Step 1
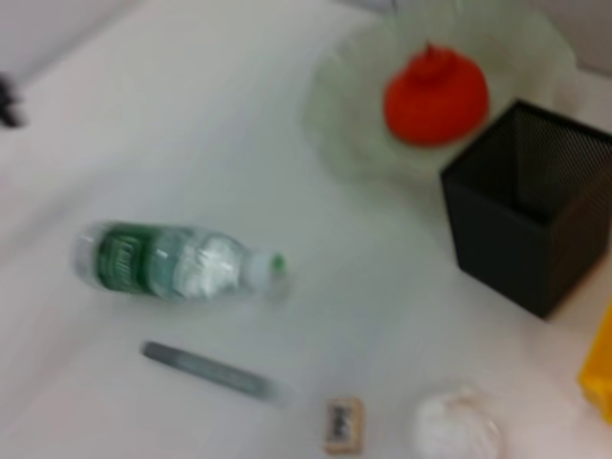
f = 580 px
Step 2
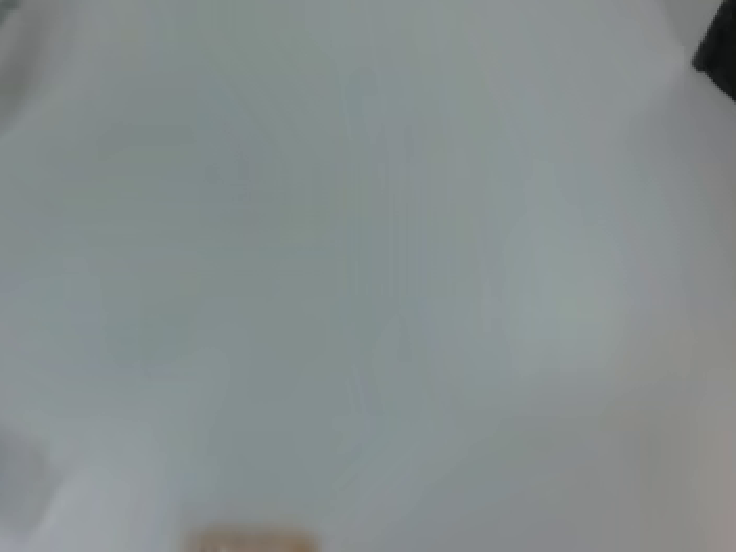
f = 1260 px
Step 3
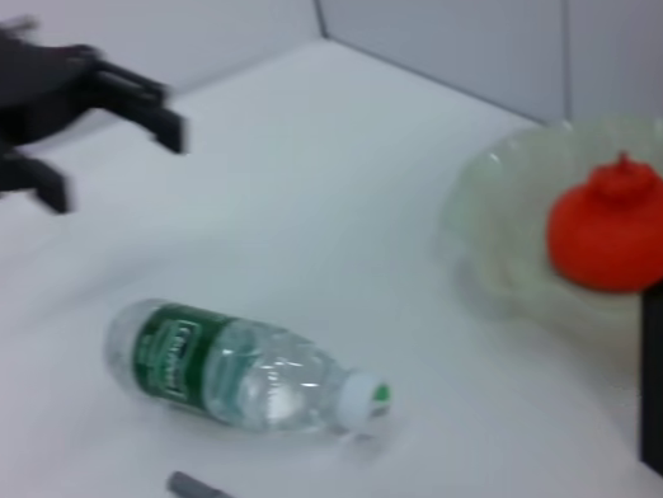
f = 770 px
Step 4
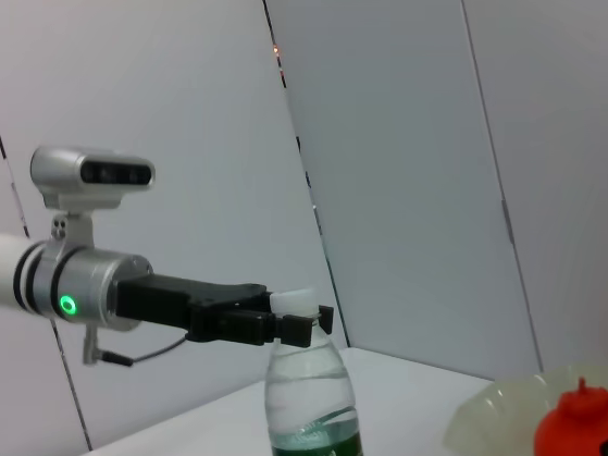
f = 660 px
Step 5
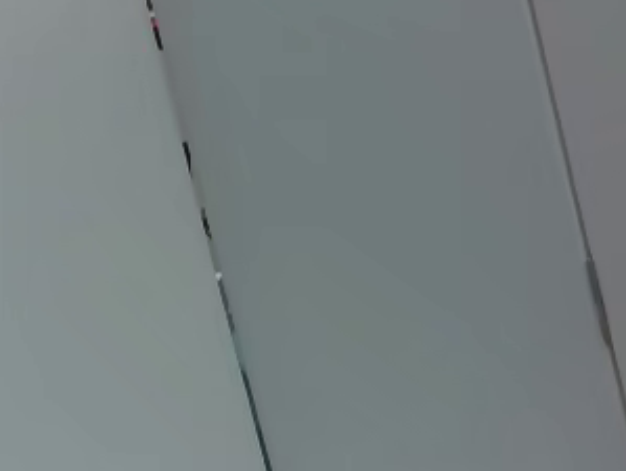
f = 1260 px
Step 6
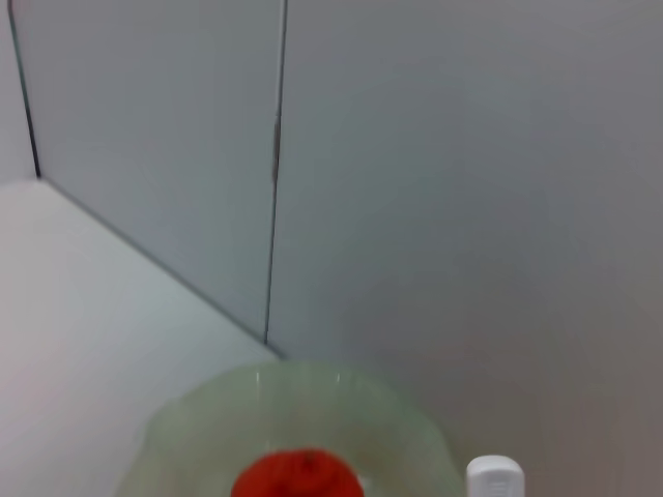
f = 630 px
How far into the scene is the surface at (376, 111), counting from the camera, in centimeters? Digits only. 38.8
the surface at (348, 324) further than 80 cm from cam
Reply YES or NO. NO.
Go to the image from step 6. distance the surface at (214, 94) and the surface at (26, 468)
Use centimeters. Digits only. 30.3
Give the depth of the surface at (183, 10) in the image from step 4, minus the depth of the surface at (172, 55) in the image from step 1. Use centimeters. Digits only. 25.3
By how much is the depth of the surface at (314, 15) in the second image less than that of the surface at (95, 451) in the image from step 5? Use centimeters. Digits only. 71.1
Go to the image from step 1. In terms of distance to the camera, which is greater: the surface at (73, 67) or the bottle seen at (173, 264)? surface at (73, 67)
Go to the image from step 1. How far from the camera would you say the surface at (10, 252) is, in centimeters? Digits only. 57.0
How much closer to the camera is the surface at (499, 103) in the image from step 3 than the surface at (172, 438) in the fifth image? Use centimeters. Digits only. 27.6
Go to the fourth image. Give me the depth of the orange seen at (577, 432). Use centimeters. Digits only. 49.4
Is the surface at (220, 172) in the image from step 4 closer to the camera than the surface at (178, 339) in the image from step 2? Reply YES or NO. NO.
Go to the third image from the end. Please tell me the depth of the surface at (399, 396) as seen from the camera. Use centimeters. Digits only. 79.0
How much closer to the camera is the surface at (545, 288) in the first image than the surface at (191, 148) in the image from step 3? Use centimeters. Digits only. 43.9
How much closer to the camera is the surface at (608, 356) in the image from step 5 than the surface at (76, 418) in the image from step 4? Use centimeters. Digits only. 19.4
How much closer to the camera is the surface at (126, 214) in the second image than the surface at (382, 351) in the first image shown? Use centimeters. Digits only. 14.6
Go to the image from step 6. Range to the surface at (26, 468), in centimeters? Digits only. 44.1
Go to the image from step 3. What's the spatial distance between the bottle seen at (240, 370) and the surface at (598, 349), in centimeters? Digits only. 20.9
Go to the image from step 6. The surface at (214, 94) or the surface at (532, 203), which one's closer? surface at (532, 203)
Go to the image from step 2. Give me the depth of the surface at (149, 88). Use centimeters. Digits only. 25.0
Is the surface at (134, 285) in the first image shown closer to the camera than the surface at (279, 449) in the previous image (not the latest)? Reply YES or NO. YES.
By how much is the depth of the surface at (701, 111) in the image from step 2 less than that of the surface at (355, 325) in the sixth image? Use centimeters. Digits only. 23.0
